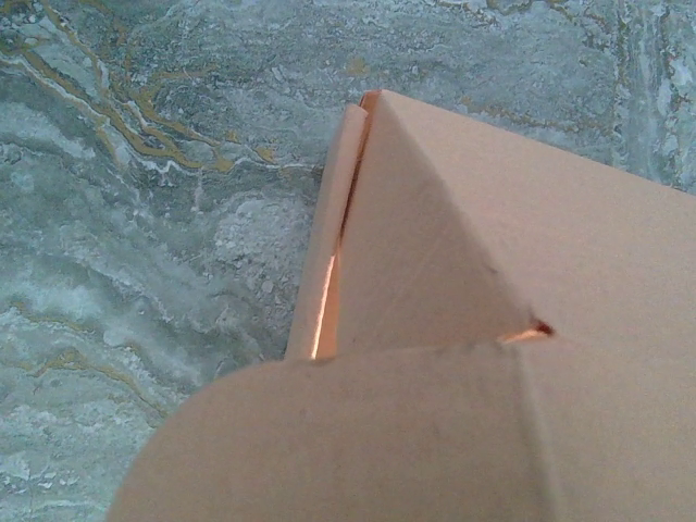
How far is the point at (415, 48) from the point at (53, 328) (mm)?
162 mm
Which is closer to where the photo was taken from, the point at (432, 83) or the point at (84, 312)?
the point at (84, 312)
Which is farther out, the point at (53, 328) or the point at (504, 21)?
the point at (504, 21)
I'd like the distance from the camera to the point at (215, 356). Report lengths in mm.
143 mm
Which has the lower depth value, the point at (415, 48) or the point at (191, 295)?
the point at (191, 295)
Estimate, in the real 3D scene, the distance from the point at (84, 312) to the point at (215, 356). Report lengths in mm.
43 mm
Tell me how far it is between the point at (504, 21) and the point at (191, 295). Report lengths in mm.
166 mm
